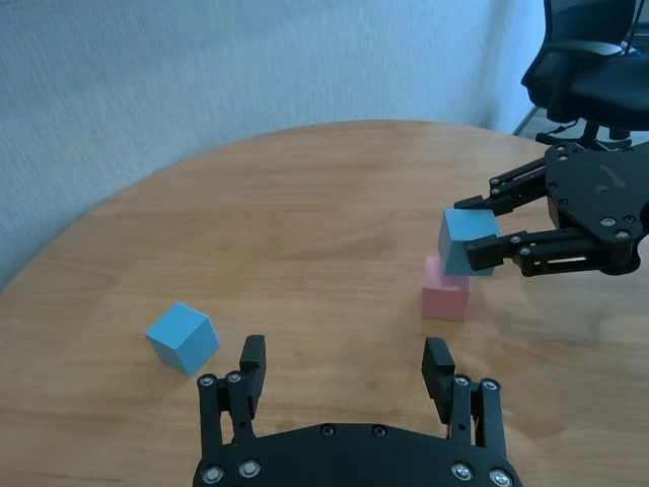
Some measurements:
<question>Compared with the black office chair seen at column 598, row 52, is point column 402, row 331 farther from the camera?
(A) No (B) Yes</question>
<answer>(A) No</answer>
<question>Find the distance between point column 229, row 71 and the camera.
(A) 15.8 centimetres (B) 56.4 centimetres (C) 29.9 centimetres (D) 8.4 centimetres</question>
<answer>(B) 56.4 centimetres</answer>
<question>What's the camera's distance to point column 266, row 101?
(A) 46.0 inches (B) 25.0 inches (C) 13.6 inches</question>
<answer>(B) 25.0 inches</answer>
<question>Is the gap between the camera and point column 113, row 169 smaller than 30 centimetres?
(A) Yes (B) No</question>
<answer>(B) No</answer>
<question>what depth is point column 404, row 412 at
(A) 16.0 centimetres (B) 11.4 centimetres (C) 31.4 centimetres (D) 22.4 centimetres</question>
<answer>(D) 22.4 centimetres</answer>
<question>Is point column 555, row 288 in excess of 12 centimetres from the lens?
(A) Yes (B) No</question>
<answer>(A) Yes</answer>
